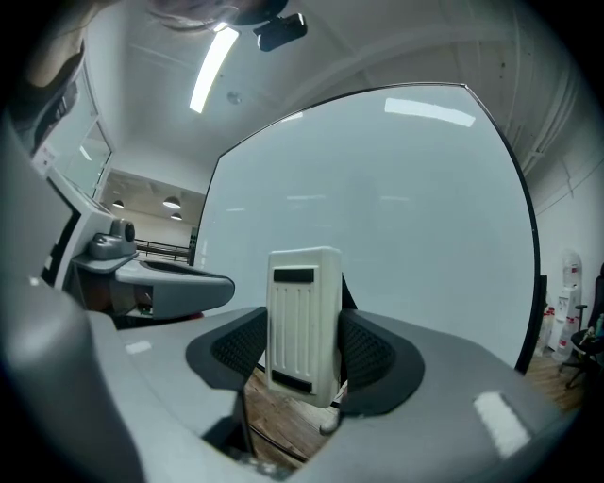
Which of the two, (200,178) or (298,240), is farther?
(200,178)

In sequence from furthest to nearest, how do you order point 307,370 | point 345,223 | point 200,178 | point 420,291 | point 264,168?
point 200,178 > point 264,168 > point 345,223 > point 420,291 > point 307,370

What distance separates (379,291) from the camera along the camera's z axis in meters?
0.259

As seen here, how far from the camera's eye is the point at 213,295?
104 mm

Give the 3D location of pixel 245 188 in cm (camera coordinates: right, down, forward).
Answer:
(-23.3, -20.6, 54.0)

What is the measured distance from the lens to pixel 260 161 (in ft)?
1.726

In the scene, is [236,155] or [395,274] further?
[236,155]

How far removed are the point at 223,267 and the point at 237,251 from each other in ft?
0.368

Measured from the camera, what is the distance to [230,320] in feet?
0.220

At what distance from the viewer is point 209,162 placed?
7.920 feet

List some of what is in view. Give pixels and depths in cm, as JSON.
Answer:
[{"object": "whiteboard", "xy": [397, 218], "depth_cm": 26.6}, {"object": "eraser", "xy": [305, 321], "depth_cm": 8.2}]

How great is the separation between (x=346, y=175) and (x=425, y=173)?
18.7cm

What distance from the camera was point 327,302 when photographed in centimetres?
8.2

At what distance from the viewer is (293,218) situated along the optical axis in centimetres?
39.4

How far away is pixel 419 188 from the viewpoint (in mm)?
250

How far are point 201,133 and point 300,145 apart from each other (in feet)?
9.015

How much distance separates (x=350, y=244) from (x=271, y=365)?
269mm

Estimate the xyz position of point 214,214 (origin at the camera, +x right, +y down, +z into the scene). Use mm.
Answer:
(-439, -120, 638)
